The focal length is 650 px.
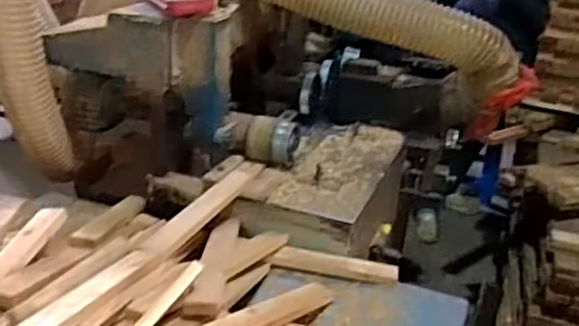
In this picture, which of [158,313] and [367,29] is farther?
[367,29]

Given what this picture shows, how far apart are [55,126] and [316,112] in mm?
876

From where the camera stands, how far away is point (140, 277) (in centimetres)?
104.2

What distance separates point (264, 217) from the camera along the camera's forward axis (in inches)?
56.97

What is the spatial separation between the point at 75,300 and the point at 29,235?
0.798 ft

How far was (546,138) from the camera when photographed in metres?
2.751

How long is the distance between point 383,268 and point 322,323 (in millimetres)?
221

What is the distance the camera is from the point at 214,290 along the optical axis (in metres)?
1.025

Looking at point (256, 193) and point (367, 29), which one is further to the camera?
point (367, 29)

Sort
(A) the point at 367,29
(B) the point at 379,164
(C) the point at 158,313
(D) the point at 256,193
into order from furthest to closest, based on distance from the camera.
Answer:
(A) the point at 367,29, (B) the point at 379,164, (D) the point at 256,193, (C) the point at 158,313

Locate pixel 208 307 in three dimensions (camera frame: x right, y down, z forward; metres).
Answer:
(-0.126, 0.222, 0.971)

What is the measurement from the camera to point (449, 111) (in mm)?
1900

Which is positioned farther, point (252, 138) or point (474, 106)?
point (474, 106)

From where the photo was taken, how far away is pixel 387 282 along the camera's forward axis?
136.3cm

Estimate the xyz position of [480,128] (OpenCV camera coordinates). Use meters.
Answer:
(0.536, -0.093, 1.955)

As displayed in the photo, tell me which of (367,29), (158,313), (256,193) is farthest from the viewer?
(367,29)

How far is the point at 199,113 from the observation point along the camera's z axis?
4.950ft

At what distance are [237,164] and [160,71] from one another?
0.296 metres

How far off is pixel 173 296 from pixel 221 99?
696mm

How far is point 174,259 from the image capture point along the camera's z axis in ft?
3.793

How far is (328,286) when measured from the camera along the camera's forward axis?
133.2cm

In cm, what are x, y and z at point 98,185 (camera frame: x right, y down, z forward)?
(-62.1, 7.2, 203.8)

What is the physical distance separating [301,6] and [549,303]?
3.550 ft
